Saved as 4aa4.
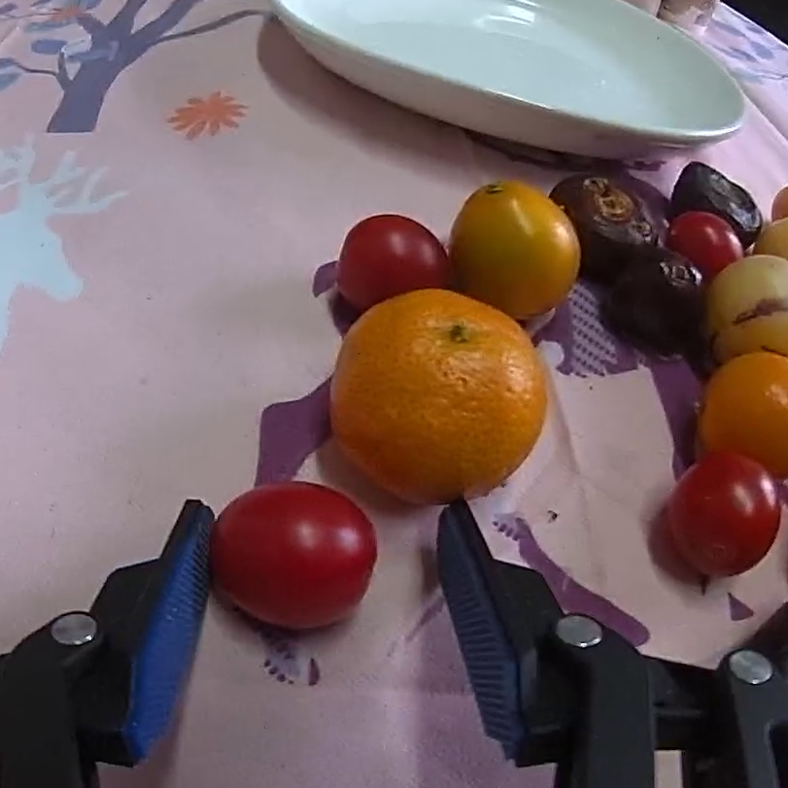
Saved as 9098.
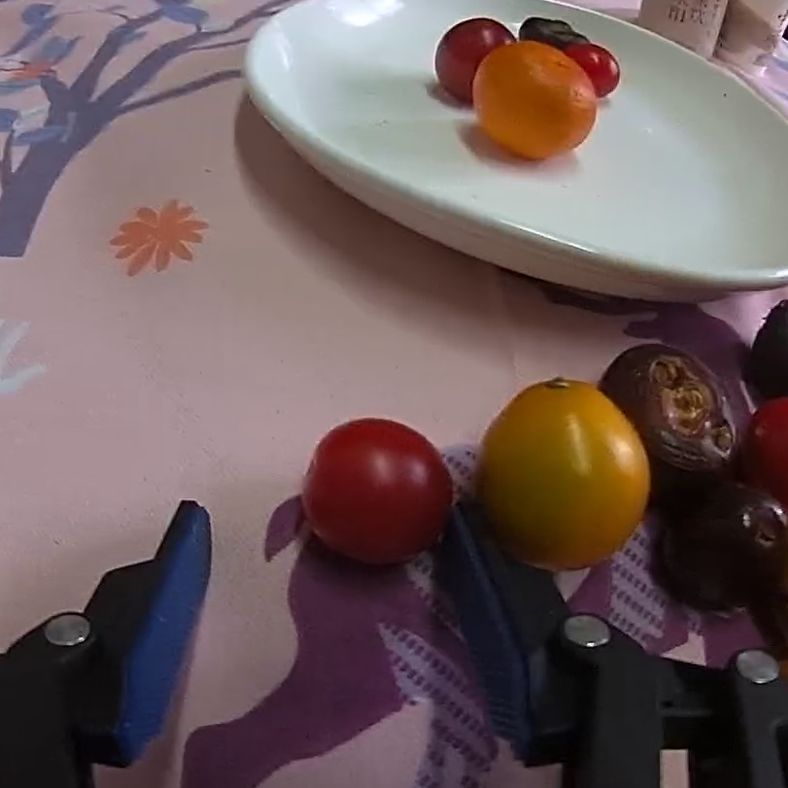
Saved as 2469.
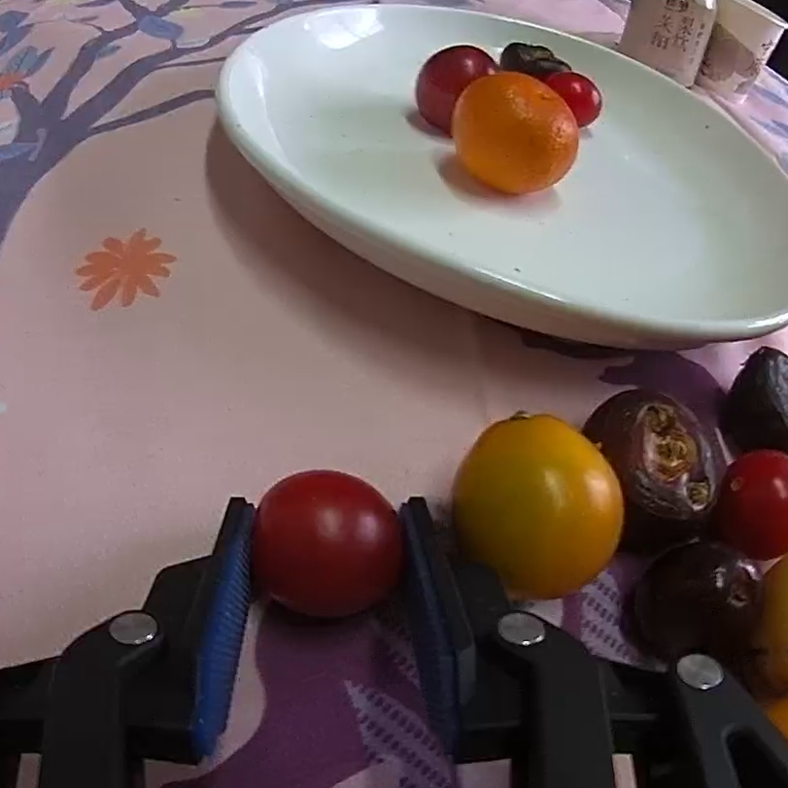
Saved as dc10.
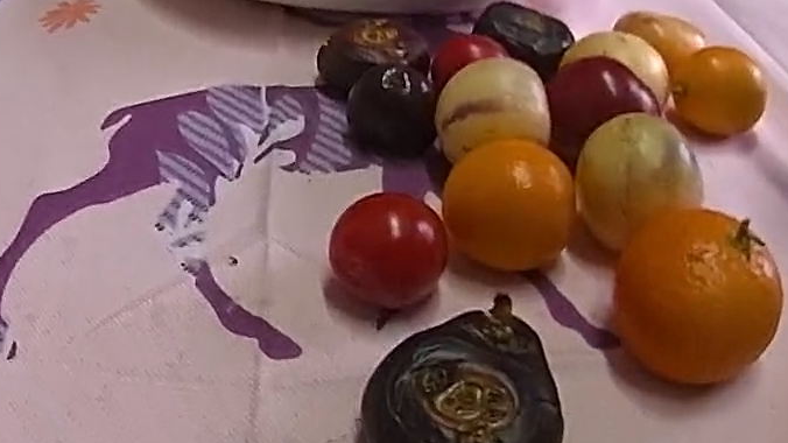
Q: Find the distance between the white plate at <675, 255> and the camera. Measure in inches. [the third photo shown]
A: Roughly 7.8 inches.
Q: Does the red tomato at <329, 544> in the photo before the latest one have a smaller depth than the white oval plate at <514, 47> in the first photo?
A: Yep.
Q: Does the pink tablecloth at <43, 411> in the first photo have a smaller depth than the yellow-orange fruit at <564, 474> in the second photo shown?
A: Nope.
